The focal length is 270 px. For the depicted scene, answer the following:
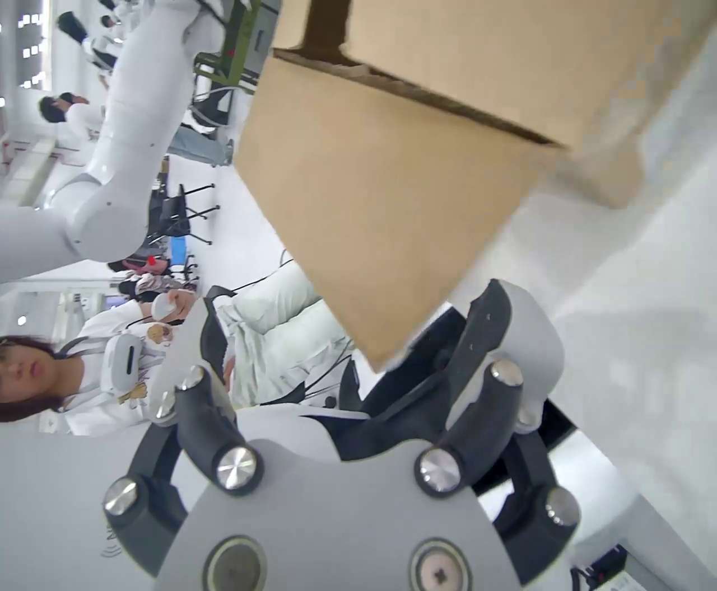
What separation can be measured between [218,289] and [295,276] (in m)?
0.39

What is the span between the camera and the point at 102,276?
14.763 feet

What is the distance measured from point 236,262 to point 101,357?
206.2cm

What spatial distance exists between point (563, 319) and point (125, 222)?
0.55 metres

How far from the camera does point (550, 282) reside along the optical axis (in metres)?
0.22

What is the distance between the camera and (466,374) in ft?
0.26

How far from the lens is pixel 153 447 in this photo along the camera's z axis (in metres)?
0.07

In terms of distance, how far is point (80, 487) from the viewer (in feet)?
0.62

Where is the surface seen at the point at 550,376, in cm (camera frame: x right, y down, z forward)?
(5.9, 2.7, 7.3)

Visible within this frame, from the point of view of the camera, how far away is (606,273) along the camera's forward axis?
0.613 ft

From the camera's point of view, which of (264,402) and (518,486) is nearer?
(518,486)

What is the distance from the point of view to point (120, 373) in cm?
64.6

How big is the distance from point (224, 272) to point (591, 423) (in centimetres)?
319.3

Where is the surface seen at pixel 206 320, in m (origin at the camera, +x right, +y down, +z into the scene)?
(-0.055, 0.014, 0.104)

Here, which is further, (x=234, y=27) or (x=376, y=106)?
(x=234, y=27)

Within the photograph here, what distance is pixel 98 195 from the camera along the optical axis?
1.107ft

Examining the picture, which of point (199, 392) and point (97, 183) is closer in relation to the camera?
point (199, 392)

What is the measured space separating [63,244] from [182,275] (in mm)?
4122

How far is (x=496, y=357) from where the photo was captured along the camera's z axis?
7.6 centimetres

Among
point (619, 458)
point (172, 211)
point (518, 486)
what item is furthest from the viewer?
point (172, 211)

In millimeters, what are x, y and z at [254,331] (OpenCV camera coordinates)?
(-301, 152, 862)

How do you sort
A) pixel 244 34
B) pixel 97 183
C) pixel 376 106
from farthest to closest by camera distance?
pixel 244 34 → pixel 97 183 → pixel 376 106

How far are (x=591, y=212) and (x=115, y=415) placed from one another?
101.2 centimetres
